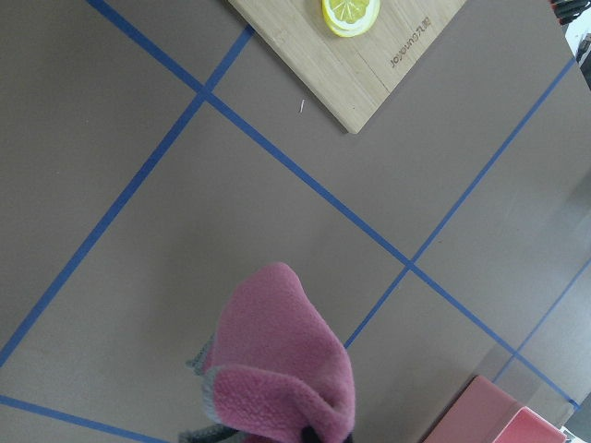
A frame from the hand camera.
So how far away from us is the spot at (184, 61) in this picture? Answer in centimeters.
Close to 42.0 cm.
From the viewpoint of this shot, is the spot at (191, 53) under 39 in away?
yep
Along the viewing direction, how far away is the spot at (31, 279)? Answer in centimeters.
About 43.2 cm.
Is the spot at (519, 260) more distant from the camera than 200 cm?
nope
